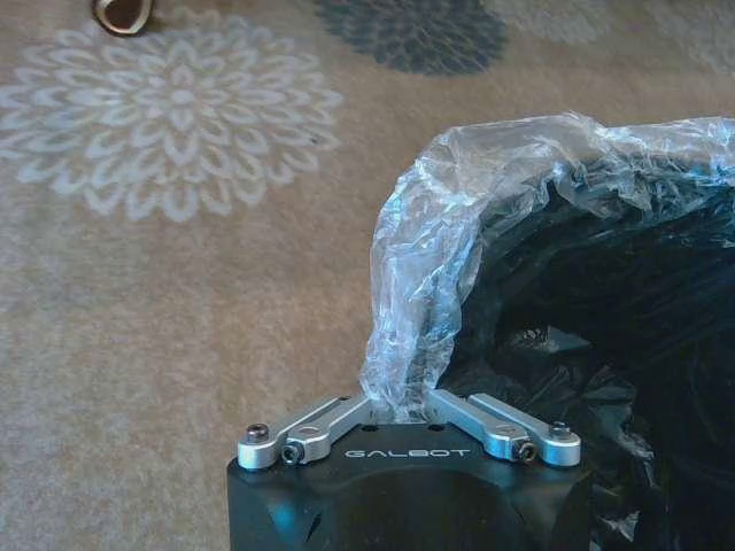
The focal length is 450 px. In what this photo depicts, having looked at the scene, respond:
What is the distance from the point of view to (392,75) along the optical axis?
0.745 metres

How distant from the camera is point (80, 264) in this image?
1.562 feet

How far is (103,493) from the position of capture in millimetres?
374

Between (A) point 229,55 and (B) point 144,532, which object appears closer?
(B) point 144,532

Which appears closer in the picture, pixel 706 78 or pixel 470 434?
pixel 470 434

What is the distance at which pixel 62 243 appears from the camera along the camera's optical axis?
1.591 feet

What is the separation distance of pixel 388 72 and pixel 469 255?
0.680m

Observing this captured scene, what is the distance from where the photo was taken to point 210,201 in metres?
0.549

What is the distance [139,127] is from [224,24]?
272 mm

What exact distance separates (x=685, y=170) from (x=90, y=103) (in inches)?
26.64

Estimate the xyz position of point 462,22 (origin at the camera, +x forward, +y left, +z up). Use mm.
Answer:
(874, -179, 504)

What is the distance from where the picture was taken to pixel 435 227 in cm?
15.5

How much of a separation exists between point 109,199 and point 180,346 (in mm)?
212

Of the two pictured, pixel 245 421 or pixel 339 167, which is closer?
pixel 245 421

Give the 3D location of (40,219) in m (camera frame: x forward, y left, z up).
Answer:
(0.495, 0.364, 0.068)

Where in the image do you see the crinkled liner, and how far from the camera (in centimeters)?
(425, 263), 15.5 centimeters

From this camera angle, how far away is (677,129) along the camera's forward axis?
19.5 cm

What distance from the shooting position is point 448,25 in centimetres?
85.8
